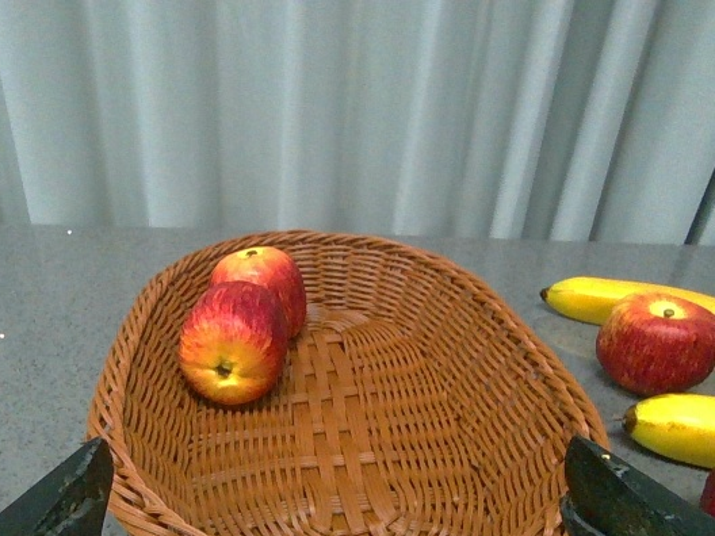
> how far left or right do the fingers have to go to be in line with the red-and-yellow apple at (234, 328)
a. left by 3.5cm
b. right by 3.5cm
a
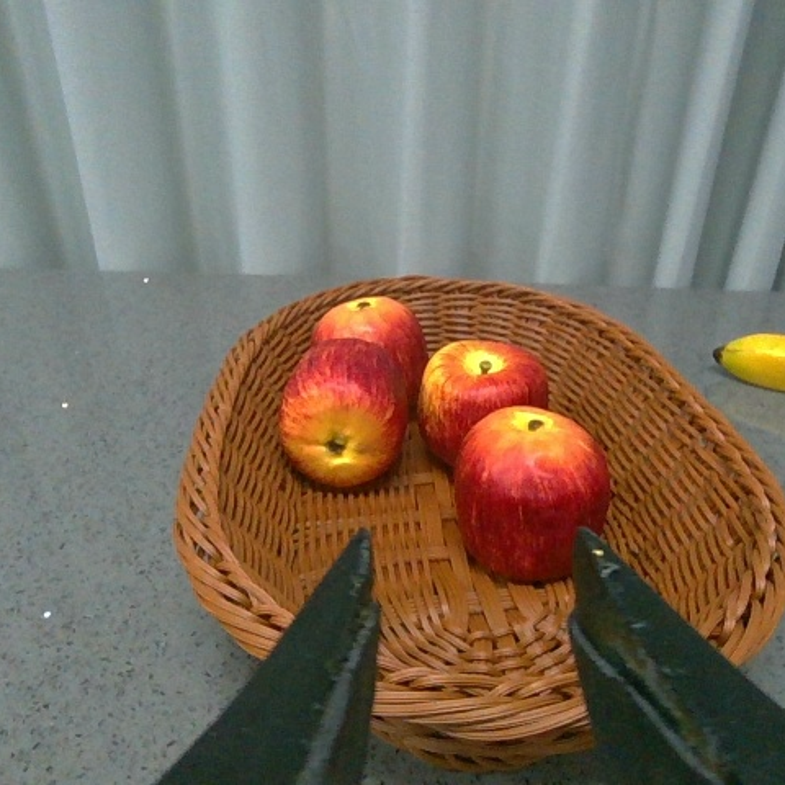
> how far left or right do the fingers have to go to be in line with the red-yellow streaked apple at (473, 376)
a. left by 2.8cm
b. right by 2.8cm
b
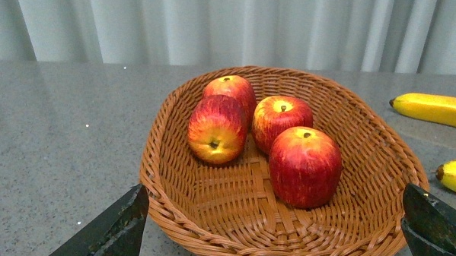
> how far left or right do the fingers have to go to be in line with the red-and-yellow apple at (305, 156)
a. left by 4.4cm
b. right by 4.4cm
b
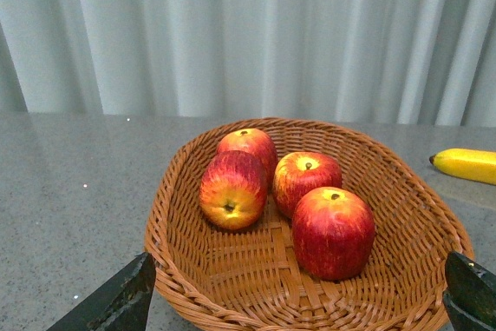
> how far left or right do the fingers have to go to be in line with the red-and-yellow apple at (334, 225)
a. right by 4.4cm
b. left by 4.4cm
a
